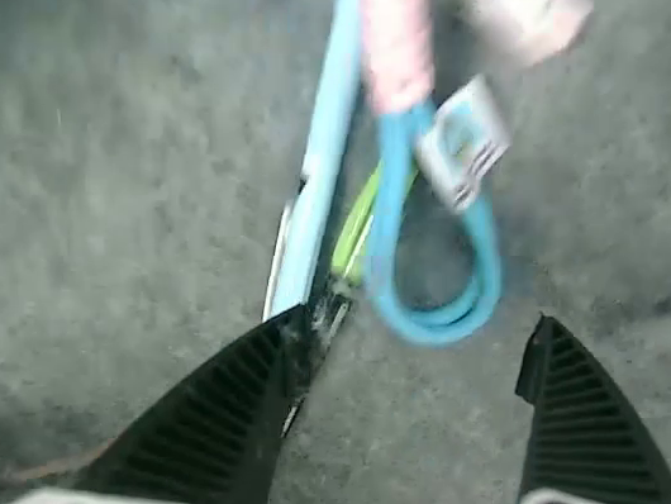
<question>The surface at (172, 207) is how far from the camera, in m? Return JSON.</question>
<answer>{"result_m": 0.18}</answer>
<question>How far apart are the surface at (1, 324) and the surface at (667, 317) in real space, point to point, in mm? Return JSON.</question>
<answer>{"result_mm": 222}</answer>
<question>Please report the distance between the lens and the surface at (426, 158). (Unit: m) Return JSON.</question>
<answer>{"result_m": 0.16}</answer>
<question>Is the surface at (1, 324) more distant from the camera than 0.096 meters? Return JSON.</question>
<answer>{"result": true}</answer>
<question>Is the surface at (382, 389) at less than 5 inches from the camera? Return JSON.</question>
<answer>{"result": false}</answer>
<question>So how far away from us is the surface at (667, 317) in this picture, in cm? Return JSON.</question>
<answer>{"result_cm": 19}</answer>
